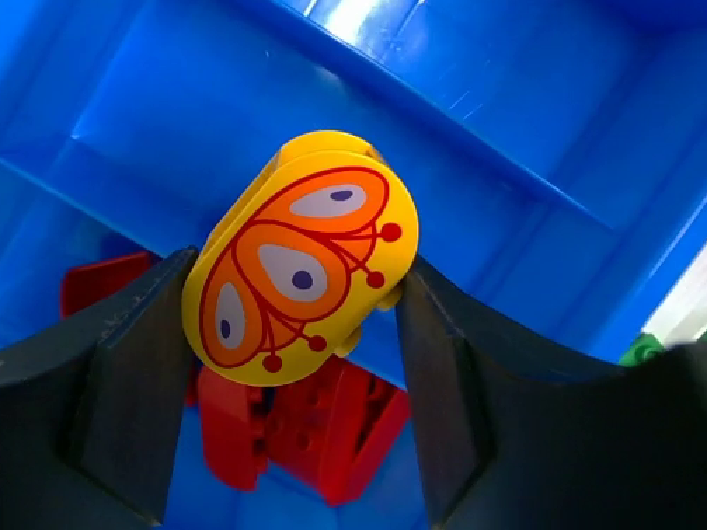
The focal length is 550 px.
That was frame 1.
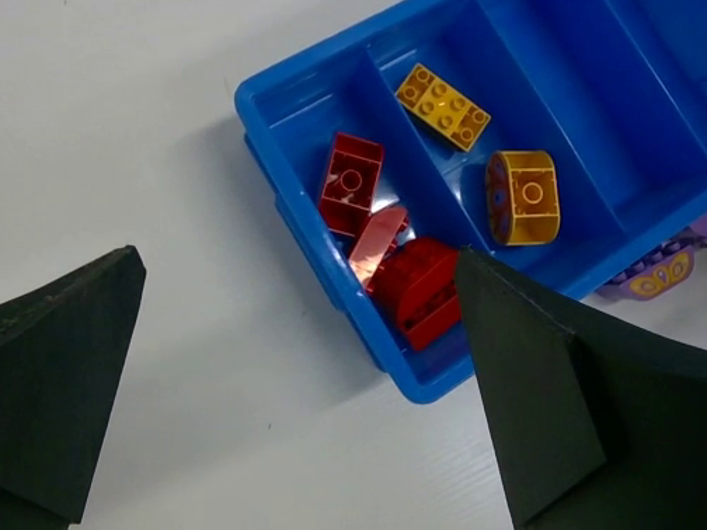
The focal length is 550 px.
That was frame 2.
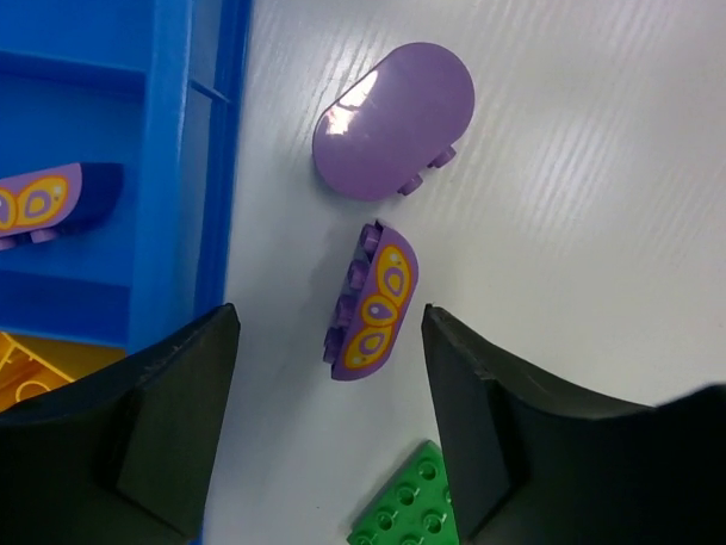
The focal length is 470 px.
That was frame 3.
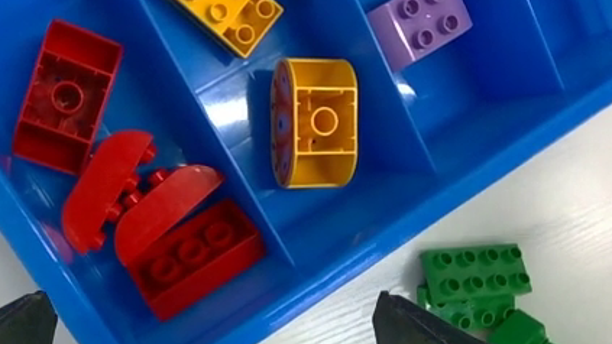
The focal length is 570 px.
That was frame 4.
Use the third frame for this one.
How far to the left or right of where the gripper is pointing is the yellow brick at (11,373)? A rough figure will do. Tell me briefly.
Looks like 11 centimeters to the left.
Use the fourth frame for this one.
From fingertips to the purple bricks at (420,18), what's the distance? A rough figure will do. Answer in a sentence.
It measures 20 centimeters.
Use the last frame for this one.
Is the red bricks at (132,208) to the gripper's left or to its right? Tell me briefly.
Easy: left.
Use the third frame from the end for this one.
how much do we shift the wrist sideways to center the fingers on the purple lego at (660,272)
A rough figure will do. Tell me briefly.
Just about 24 centimeters to the right.
